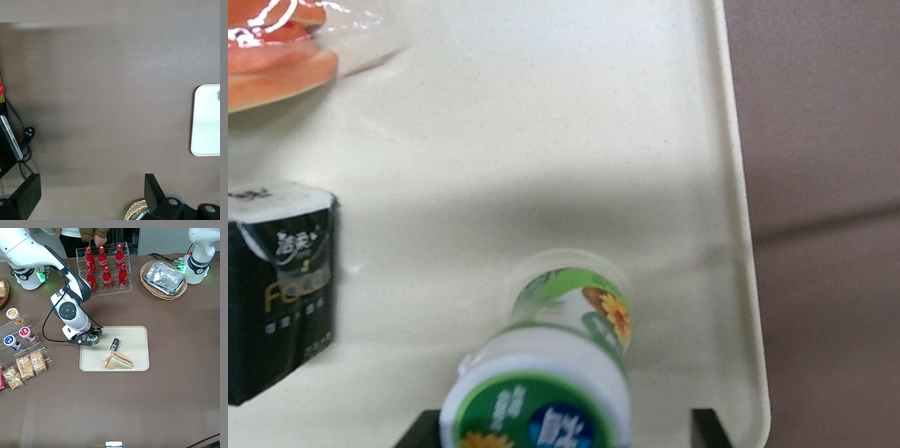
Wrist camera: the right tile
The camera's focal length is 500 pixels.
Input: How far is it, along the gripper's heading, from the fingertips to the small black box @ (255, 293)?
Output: roughly 2.4 cm
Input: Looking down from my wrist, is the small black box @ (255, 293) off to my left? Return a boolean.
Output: true
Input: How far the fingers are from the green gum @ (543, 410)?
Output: roughly 2.7 cm
